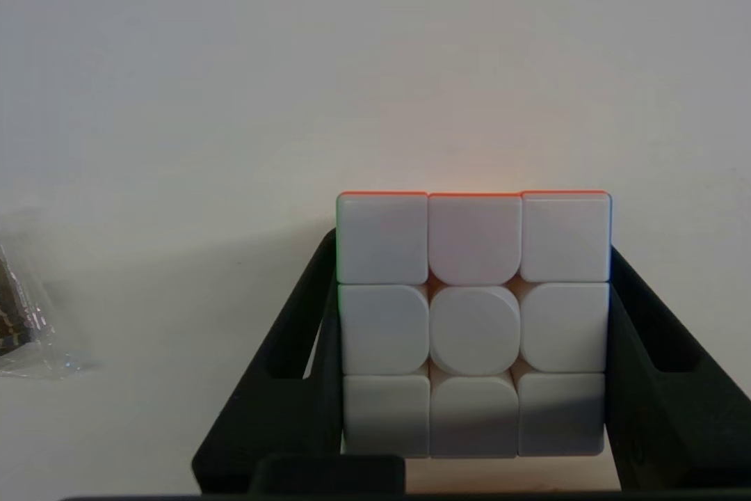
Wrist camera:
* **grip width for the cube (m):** 0.020
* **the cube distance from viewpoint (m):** 0.101
